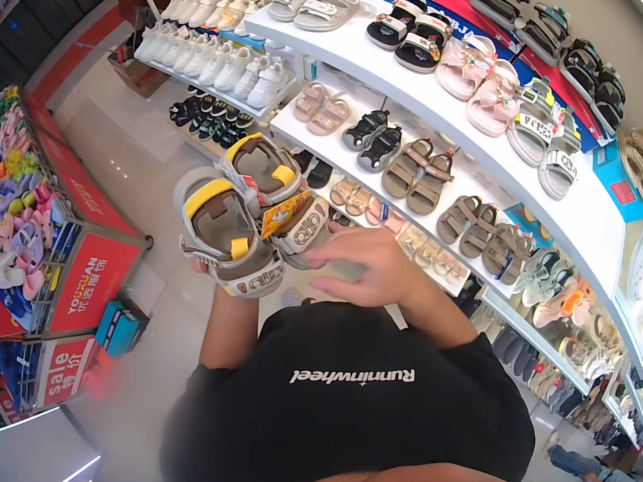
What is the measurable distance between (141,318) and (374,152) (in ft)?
5.642

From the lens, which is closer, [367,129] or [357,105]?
[367,129]

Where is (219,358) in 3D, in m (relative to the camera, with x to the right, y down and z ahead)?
(-0.160, 0.182, 0.375)

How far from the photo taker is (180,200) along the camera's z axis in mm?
248

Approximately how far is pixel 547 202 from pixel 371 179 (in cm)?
49.6

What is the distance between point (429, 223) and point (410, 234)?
36.3 centimetres

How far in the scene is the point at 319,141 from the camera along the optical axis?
787 mm

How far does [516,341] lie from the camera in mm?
1183

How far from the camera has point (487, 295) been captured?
90.3cm

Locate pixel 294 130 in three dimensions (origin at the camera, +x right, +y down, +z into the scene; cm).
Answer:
(-8.4, -34.4, 79.5)

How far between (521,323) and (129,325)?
2167mm

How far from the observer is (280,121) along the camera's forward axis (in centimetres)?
79.8

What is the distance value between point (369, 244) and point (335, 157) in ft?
1.842

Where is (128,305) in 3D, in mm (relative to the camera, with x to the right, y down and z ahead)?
(-1276, 413, 1425)

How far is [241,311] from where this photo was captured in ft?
1.266

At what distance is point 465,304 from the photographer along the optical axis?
1.203 metres

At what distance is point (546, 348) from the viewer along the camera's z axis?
894 mm

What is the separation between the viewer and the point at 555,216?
344 mm

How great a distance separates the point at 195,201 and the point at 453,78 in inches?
16.57
